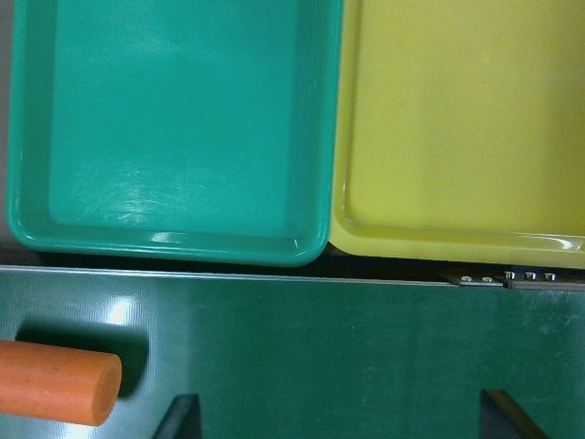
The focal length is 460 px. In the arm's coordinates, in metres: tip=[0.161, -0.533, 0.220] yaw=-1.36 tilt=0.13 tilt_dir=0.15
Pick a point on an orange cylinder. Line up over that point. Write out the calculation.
Orange cylinder: at (35, 380)
Going straight down, the gripper lands at: (319, 323)
Gap right in the picture ≈ -0.181 m
Gap up in the picture ≈ -0.027 m
Picture right, in the arm's axes = (cos(yaw), sin(yaw)) = (cos(-1.36), sin(-1.36)) = (0.209, -0.978)
Picture up, in the arm's axes = (-sin(yaw), cos(yaw)) = (0.978, 0.209)
Move = gap right × picture right + gap up × picture up = -0.181 × (0.209, -0.978) + (-0.027) × (0.978, 0.209) = (-0.064, 0.171) m
Target = tip + move = (0.161, -0.533) + (-0.064, 0.171) = (0.097, -0.362) m
Length of the move = √((-0.064)² + 0.171²) = 0.183 m
Lined up before moving (within 0.02 m)? 0.183 ≥ 0.02, so no
